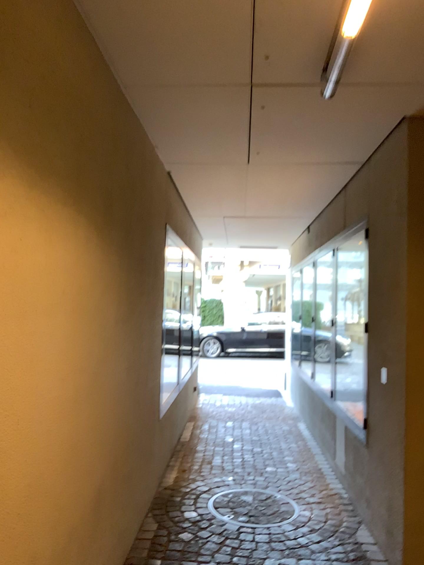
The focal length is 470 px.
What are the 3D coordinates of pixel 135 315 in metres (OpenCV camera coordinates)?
(-0.48, 0.21, 2.89)

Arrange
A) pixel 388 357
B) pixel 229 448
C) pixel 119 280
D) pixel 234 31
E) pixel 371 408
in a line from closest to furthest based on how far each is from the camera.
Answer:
pixel 234 31 → pixel 119 280 → pixel 388 357 → pixel 371 408 → pixel 229 448

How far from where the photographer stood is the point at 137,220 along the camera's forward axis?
2.86m

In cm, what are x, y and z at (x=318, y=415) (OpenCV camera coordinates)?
(108, 137, 486)

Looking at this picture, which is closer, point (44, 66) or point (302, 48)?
point (44, 66)

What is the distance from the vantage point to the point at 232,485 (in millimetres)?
3848

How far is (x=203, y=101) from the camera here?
2543mm

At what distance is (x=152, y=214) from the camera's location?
3375 millimetres

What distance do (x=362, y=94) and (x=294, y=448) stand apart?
11.9ft

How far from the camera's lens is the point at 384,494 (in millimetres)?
2883

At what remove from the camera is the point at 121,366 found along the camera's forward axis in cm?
260

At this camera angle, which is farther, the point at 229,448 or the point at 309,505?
the point at 229,448

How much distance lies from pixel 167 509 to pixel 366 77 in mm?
3036

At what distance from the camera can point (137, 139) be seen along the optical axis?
2.82m

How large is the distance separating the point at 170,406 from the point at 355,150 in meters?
2.91

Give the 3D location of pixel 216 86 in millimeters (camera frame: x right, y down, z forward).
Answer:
(18, -972, 2363)

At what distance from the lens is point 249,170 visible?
381 centimetres

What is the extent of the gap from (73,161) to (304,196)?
3243mm

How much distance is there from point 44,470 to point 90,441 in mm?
498

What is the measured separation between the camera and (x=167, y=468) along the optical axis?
13.7 ft

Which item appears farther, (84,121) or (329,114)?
(329,114)

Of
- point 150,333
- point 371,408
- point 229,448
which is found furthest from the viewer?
point 229,448

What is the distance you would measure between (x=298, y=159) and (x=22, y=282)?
2.57 meters
